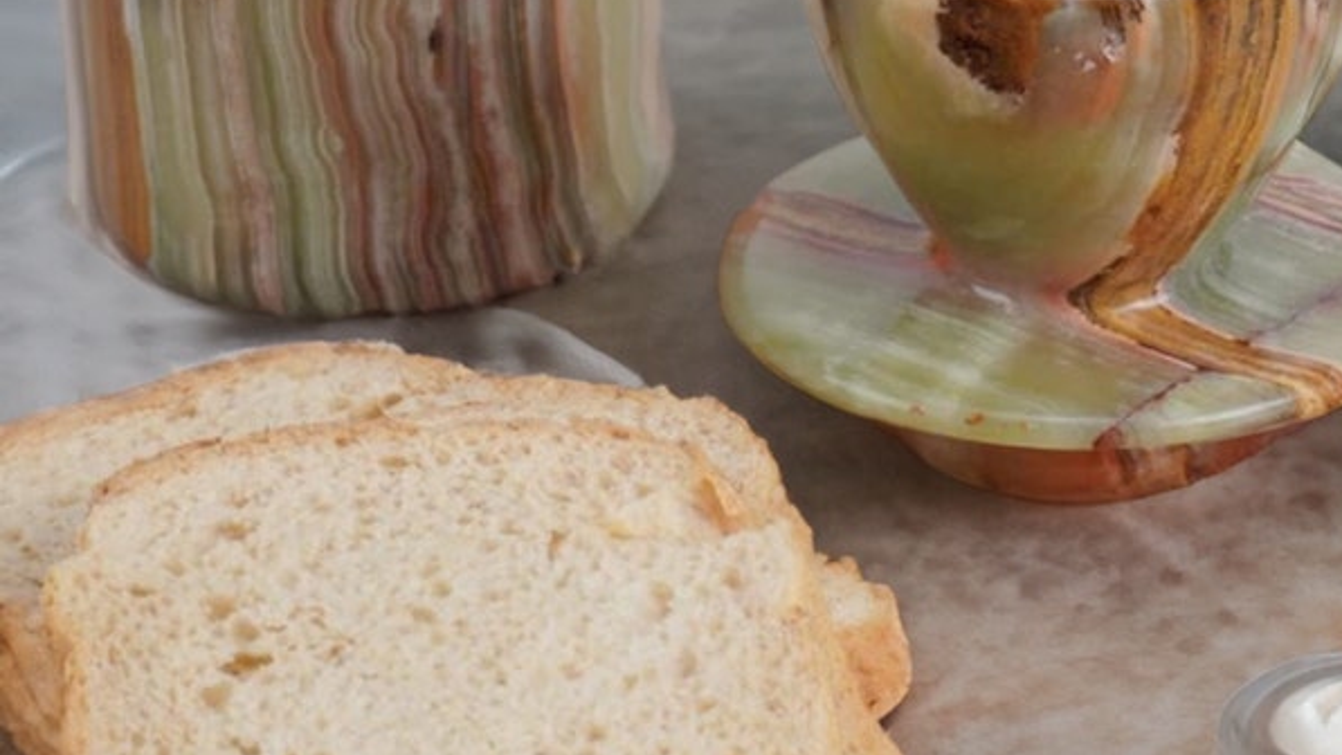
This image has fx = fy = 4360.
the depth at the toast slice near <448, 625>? approximately 58.0 cm
